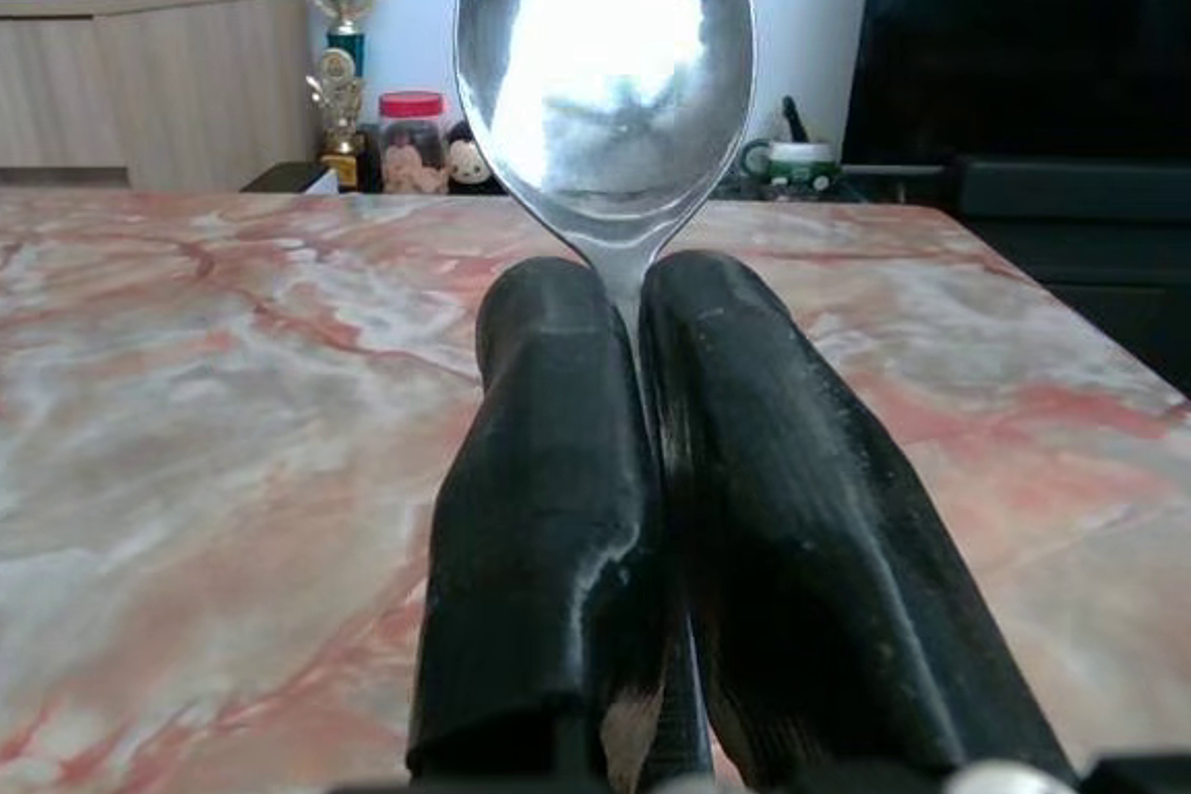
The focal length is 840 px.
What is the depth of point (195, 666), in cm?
26.7
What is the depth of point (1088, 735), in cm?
23.9
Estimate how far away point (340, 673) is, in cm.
26.3
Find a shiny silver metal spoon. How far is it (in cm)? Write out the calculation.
Location: (604, 23)
Edges: (462, 96), (751, 96)
Apparent span = 751 − 462 = 289 px
Actual span ≈ 3.9 cm
Distance = focal length × actual span ÷ apparent span = 840 × 3.9 ÷ 289 = 11.3 cm
